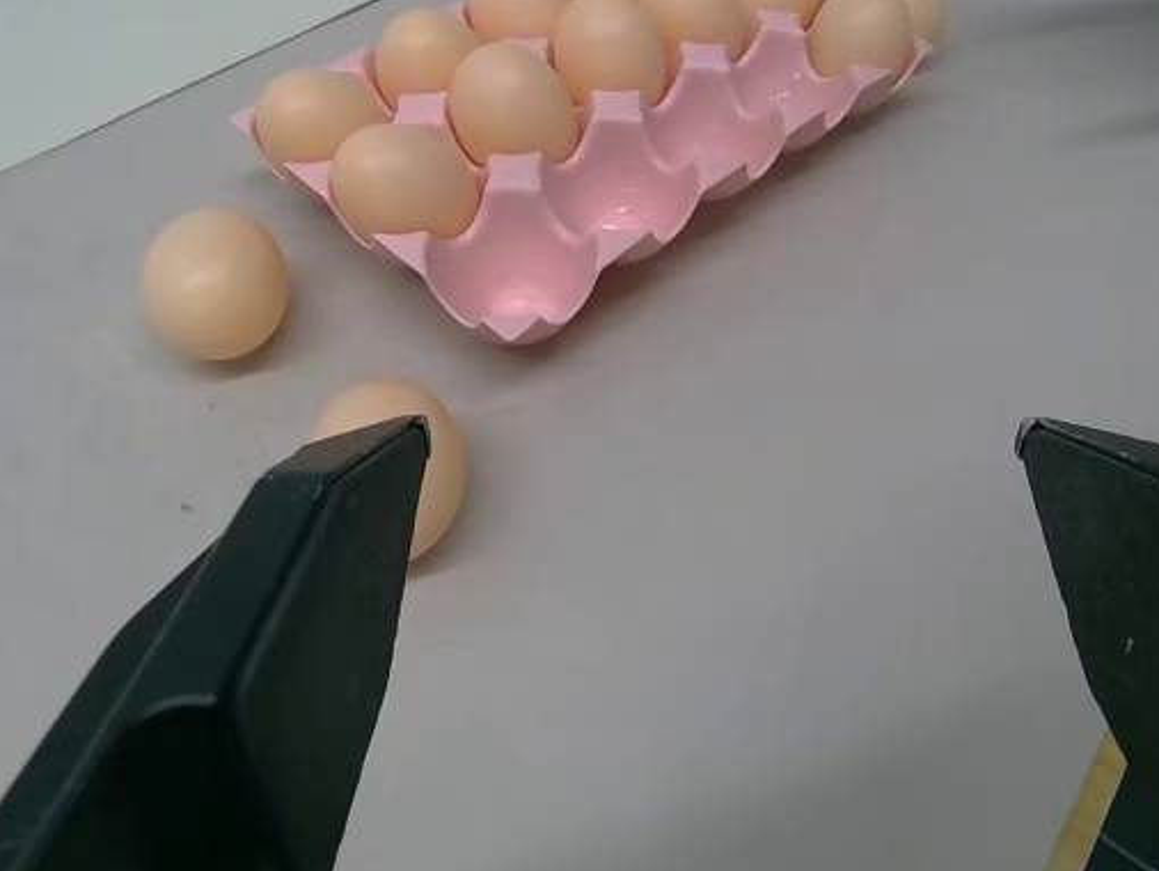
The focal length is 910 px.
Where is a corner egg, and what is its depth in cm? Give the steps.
Location: (509, 101)
Endpoints: (450, 103), (571, 103)
Apparent size = 571 - 450 = 121 px
Actual size ~ 3.8 cm
Distance from the camera = focal length * actual size / apparent size = 910 * 3.8 / 121 = 28.6 cm
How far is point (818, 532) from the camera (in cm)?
23.4
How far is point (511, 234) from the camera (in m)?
0.270
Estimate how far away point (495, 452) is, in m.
0.244
